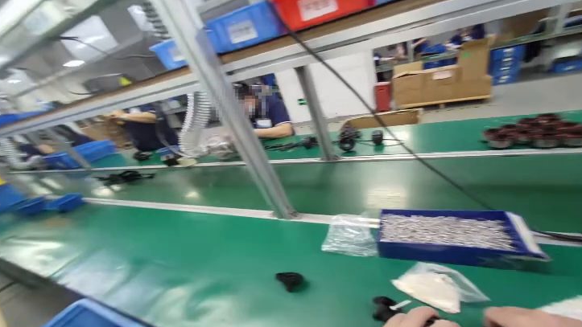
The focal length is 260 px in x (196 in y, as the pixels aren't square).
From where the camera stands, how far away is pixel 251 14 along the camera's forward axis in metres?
0.436

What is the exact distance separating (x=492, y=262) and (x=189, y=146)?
3.920 feet

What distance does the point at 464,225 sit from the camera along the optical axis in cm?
48.0

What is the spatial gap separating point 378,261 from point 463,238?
0.165 metres

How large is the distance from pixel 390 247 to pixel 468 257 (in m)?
0.126

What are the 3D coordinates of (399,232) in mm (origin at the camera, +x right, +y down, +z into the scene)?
(219, 185, 495)

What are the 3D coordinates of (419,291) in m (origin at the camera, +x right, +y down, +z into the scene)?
(0.200, 0.265, 0.367)

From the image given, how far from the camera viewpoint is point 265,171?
24.39 inches

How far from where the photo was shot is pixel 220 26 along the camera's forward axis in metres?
0.472

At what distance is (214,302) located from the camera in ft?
1.548

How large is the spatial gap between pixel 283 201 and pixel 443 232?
375 millimetres

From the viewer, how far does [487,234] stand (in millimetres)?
452

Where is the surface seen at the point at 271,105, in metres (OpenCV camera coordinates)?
(-0.117, -0.464, 1.641)

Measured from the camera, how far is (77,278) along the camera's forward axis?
64.4 cm

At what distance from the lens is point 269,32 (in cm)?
44.2

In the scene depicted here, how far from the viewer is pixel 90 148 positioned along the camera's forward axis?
2.195m

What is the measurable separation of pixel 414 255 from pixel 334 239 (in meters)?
0.162
